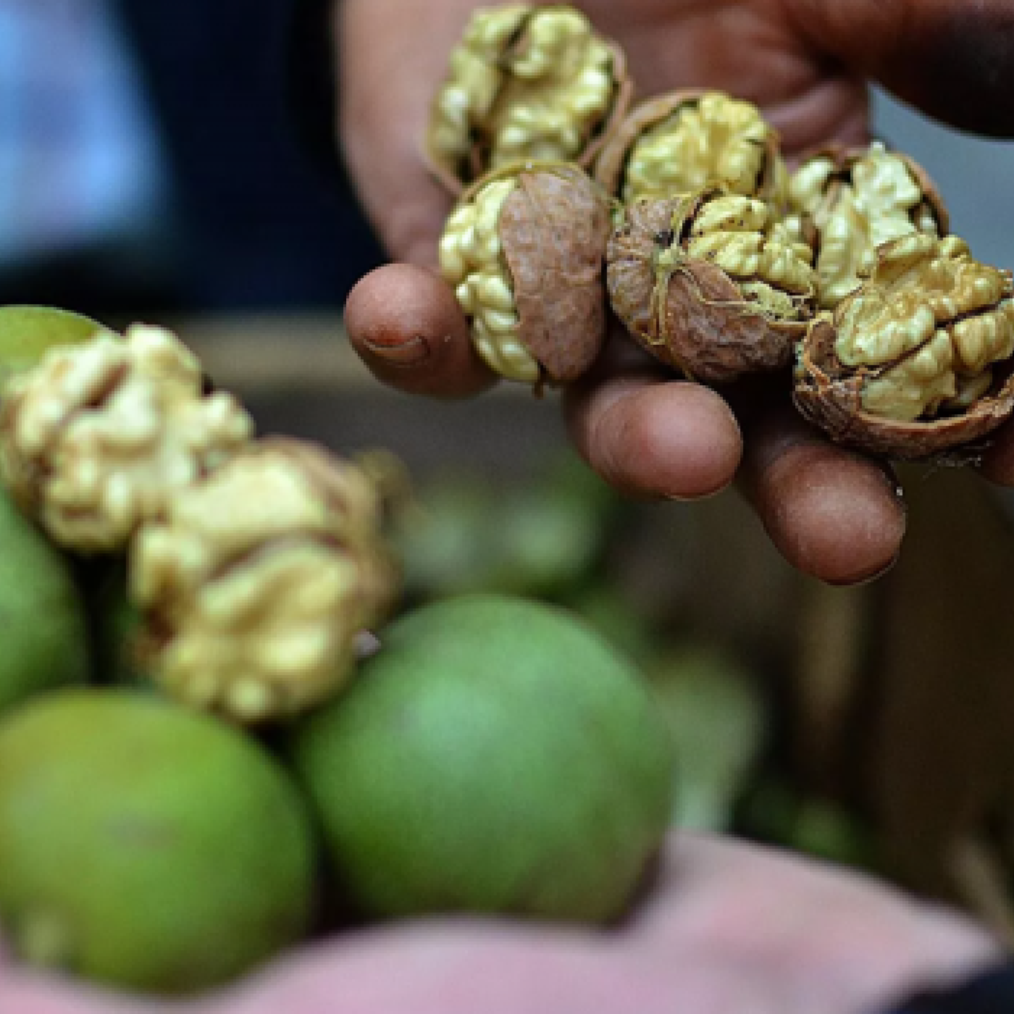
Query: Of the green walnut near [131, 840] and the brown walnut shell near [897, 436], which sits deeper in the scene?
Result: The brown walnut shell
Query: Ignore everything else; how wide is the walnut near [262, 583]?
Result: ~2.7 centimeters
